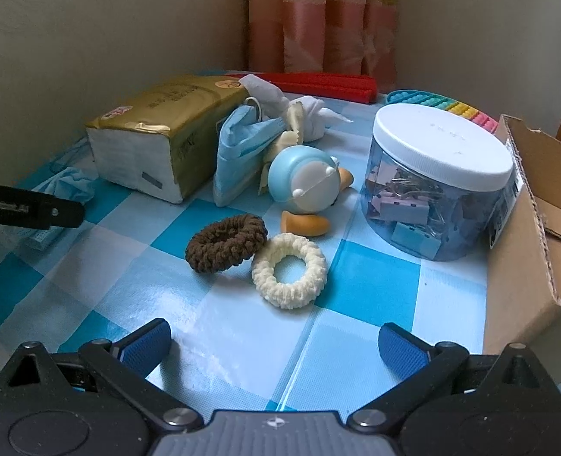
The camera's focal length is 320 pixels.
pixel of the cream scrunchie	(289, 271)
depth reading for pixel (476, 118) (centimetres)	39.9
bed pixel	Can't see any bed
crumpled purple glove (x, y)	Crumpled purple glove not found
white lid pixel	(443, 142)
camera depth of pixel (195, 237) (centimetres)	18.6
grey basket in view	No
